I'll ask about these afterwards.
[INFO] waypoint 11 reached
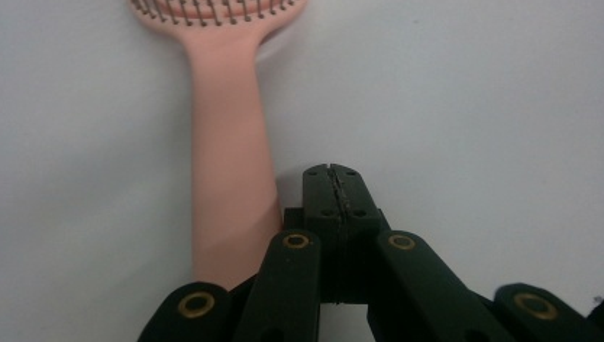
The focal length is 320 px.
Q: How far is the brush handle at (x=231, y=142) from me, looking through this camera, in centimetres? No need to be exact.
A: 11cm
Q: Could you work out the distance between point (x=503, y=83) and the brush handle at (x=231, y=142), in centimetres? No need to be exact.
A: 12cm
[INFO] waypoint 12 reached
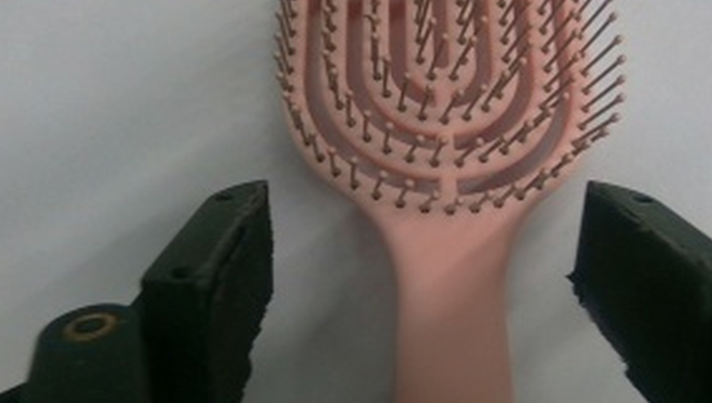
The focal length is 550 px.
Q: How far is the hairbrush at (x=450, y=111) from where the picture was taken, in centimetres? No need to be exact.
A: 12cm
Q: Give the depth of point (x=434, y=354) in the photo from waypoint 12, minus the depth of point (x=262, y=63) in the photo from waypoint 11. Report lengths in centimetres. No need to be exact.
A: -4cm
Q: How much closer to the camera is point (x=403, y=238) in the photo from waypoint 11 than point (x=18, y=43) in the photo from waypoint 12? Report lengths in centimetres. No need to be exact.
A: 7cm
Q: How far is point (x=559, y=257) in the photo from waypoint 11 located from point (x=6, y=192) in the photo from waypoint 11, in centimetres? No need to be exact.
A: 21cm
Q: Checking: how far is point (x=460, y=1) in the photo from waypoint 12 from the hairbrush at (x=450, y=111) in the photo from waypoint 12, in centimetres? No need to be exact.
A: 3cm
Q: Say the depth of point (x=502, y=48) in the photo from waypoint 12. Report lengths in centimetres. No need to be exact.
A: 12cm
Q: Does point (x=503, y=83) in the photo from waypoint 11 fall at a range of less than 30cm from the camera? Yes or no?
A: Yes
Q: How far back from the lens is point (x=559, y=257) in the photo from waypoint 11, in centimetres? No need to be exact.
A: 12cm
